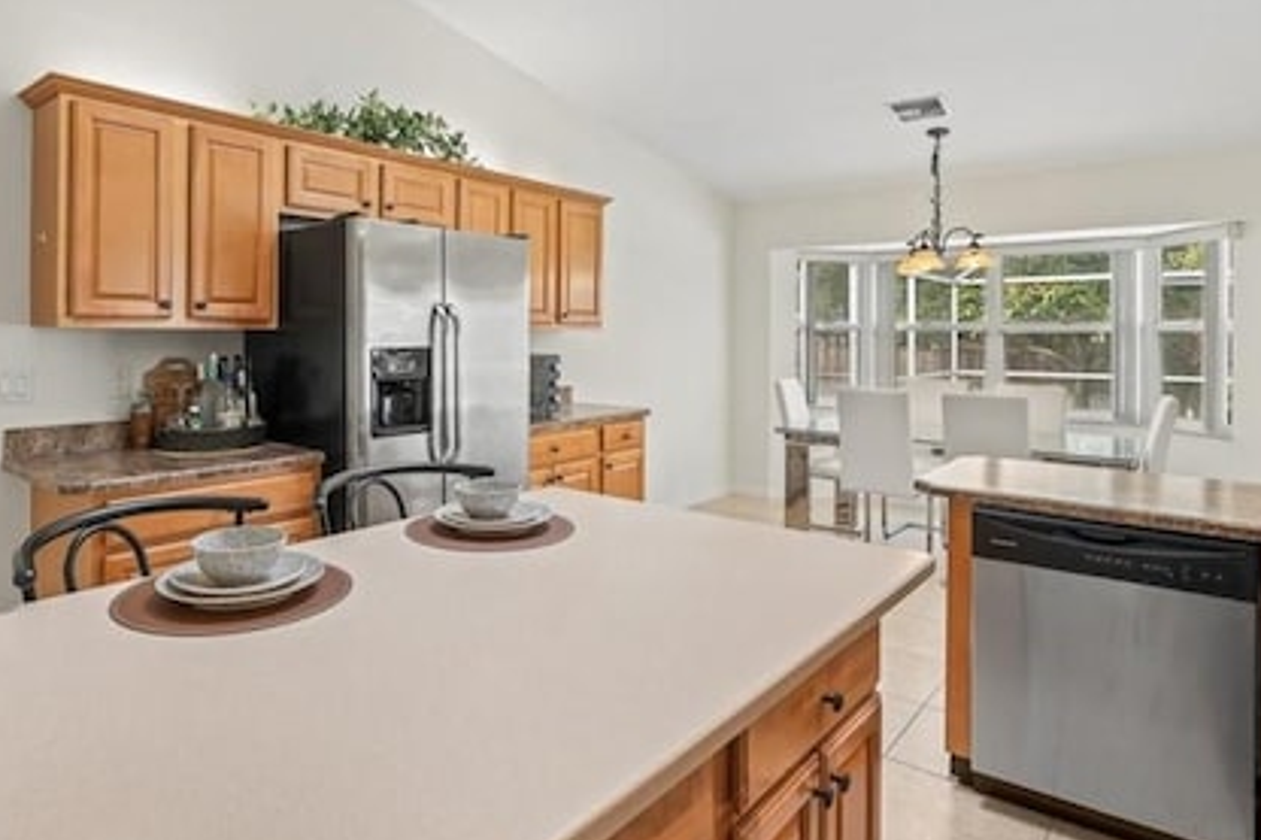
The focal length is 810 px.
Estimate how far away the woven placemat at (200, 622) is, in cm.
117.4
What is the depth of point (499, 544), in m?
1.582
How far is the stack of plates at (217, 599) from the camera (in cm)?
120.4
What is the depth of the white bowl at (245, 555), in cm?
122.1
